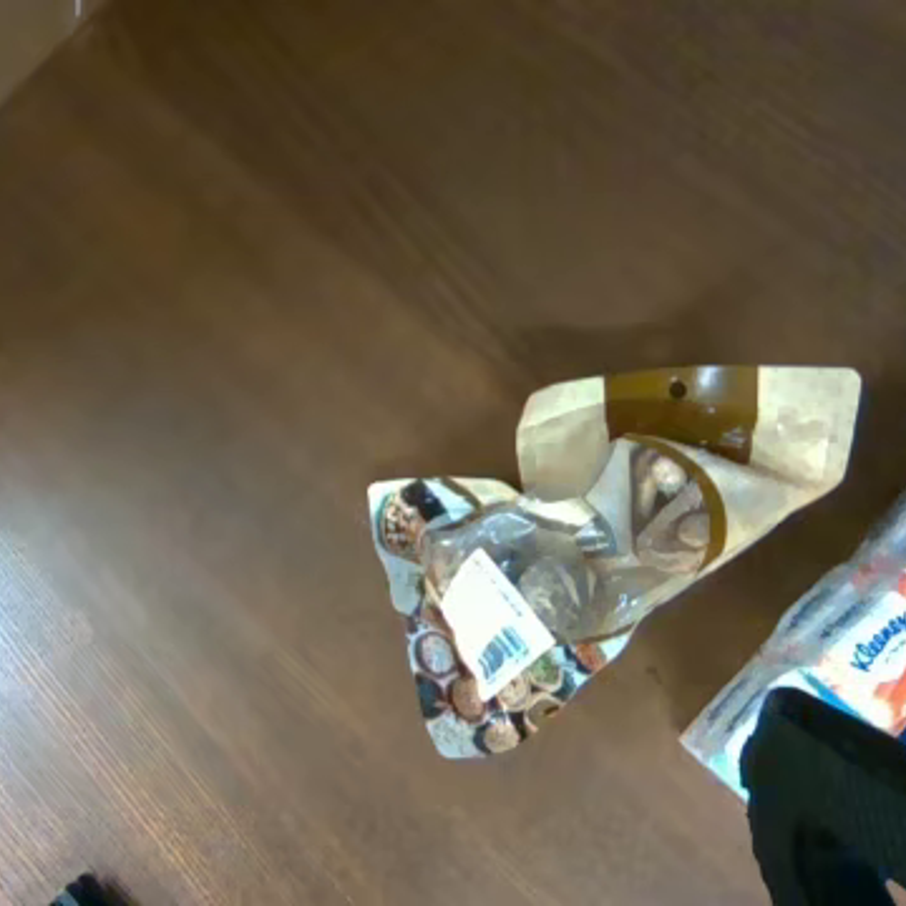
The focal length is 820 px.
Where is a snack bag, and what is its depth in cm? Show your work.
Location: (678, 454)
Edges: (408, 635), (858, 382)
Span in pixels = √((858 - 408)² + (635 - 382)²) = 516 px
Actual span ≈ 20.5 cm
Depth = focal length × actual span / span in pixels = 820 × 20.5 / 516 = 32.6 cm
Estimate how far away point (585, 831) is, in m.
0.37
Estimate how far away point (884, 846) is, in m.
0.07
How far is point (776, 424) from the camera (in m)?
0.34
